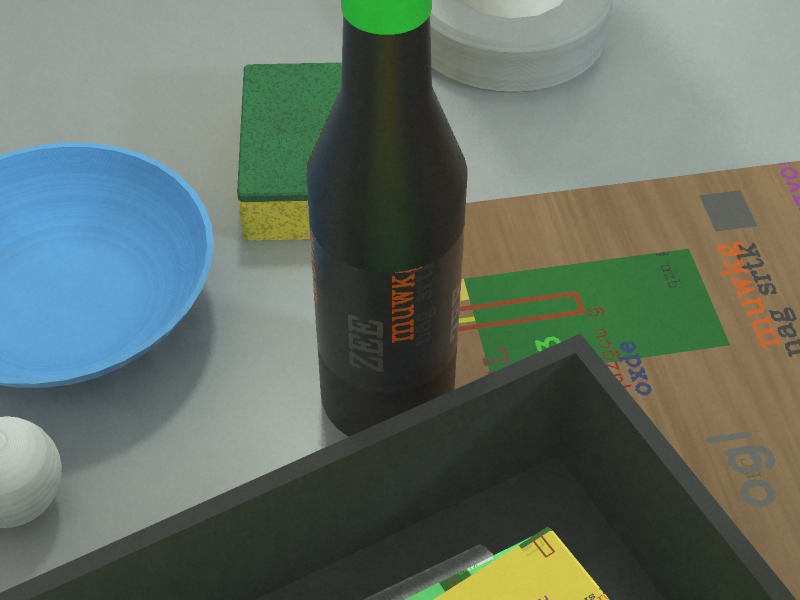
Quick one: the spot at (x=489, y=470) or the spot at (x=307, y=225), which is farther out from the camera? Use a full sentence.
Comparing the spot at (x=489, y=470) and the spot at (x=307, y=225), the more distant object is the spot at (x=307, y=225).
How far is the spot at (x=647, y=549) from where the picture was taken in inches? Use a full sentence.
The spot at (x=647, y=549) sits 21.3 inches from the camera.
What distance is there between the spot at (x=647, y=549) and the spot at (x=489, y=470) in inches? Use a full sentence.
The actual distance between the spot at (x=647, y=549) and the spot at (x=489, y=470) is close to 2.8 inches.
Give me the depth of the spot at (x=316, y=217). I need it in inches. Use a full sentence.
The depth of the spot at (x=316, y=217) is 19.9 inches.
Camera-to-spot at (x=315, y=437) range in inches? Use a full sentence.
Along the camera's viewing axis, the spot at (x=315, y=437) is 23.6 inches out.
When you look at this picture and think about how far things are from the camera, which would you say is nearer, the spot at (x=244, y=118) or the spot at (x=109, y=481)? Use a full sentence.
Of the spot at (x=244, y=118) and the spot at (x=109, y=481), nearest the camera position is the spot at (x=109, y=481).
